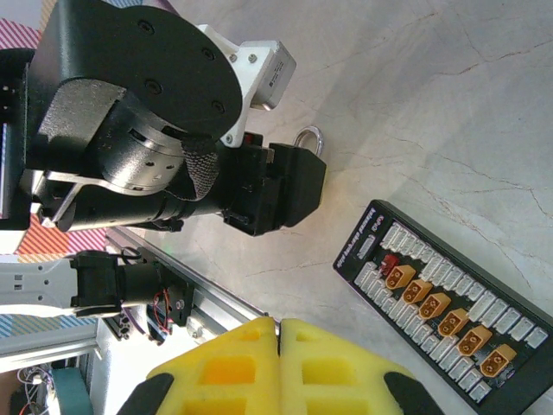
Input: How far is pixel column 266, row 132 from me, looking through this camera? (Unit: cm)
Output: Approximately 37.5 cm
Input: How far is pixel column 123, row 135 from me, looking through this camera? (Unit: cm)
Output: Approximately 12.2 cm
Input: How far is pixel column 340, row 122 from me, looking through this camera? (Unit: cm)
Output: Approximately 30.1 cm
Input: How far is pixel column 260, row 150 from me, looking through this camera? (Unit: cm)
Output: Approximately 21.9 cm
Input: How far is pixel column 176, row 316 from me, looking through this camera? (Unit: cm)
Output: Approximately 48.1 cm
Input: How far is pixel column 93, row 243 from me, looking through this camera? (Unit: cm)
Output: Approximately 77.2 cm
